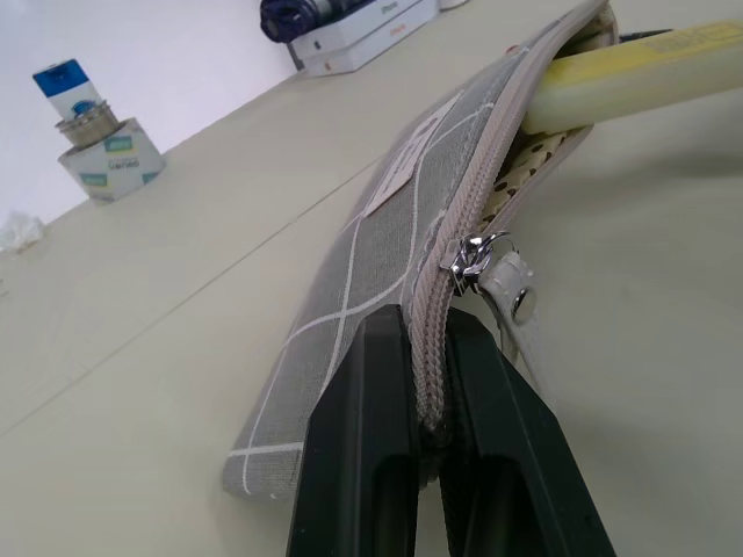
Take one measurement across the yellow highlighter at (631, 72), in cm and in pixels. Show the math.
Real size ≈ 2.2 cm
Edges: (625, 43), (641, 110)
Size in the image = sqrt((641 - 625)^2 + (110 - 43)^2) = 69 px
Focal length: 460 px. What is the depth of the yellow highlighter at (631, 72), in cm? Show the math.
Distance = focal length * real size / size in the image = 460 * 2.2 / 69 = 14.7 cm
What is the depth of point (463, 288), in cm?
8.4
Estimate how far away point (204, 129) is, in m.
0.600
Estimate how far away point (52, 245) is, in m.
0.457
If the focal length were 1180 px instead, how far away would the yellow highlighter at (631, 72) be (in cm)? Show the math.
Distance = focal length * real size / size in the image = 1180 * 2.2 / 69 = 37.6 cm
